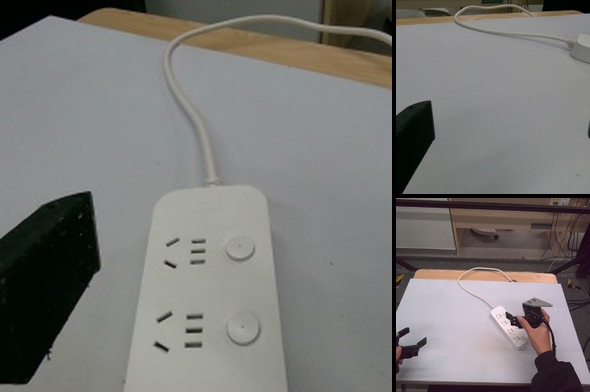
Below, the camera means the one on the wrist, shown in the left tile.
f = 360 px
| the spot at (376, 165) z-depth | 242 millimeters |
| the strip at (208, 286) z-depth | 169 millimeters |
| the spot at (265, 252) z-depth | 176 millimeters |
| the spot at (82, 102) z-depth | 371 millimeters |
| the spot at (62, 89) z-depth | 398 millimeters |
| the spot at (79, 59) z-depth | 446 millimeters |
